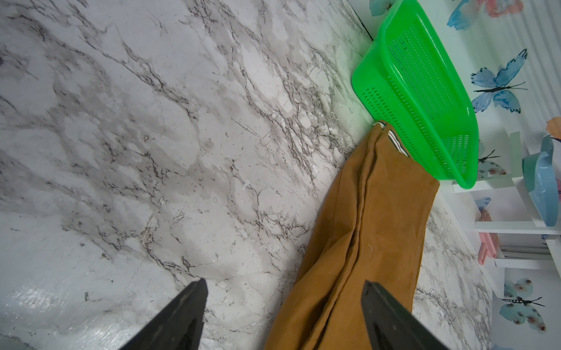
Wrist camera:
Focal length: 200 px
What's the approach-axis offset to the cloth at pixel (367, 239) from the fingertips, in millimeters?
About 163 mm.
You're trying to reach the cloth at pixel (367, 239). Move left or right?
Right.
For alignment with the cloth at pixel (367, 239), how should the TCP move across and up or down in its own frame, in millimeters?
127 mm to the right, then 123 mm down.
